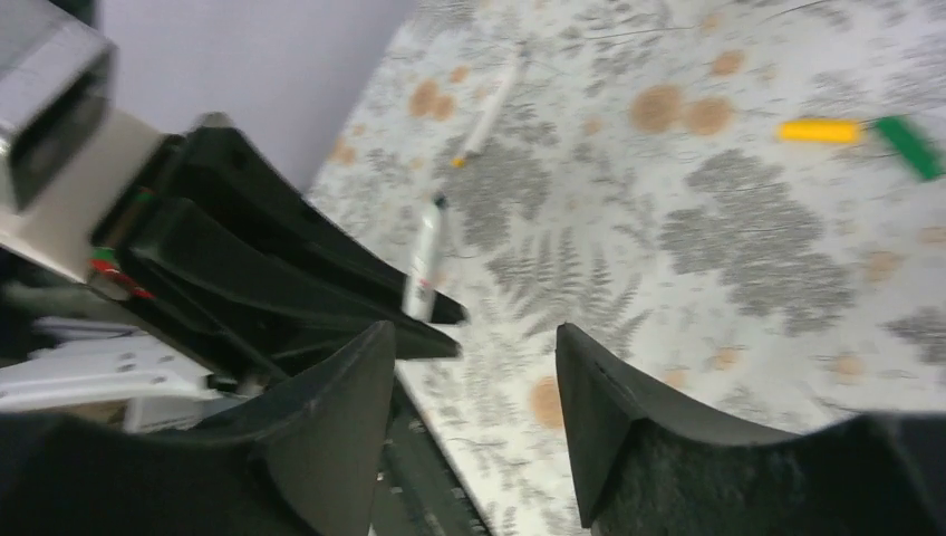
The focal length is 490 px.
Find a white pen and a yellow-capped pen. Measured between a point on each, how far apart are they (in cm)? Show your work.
White pen: pixel (510, 77), depth ≈ 45.7 cm
Yellow-capped pen: pixel (829, 131), depth ≈ 28.1 cm
Gap across the image ≈ 20.3 cm
Depth gap = 45.7 - 28.1 = 17.6 cm
Total distance = √(gap across the image² + depth gap²) = √(20.3² + 17.6²) = 26.9 cm
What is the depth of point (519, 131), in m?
0.449
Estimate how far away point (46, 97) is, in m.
0.111
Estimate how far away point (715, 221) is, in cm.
32.3
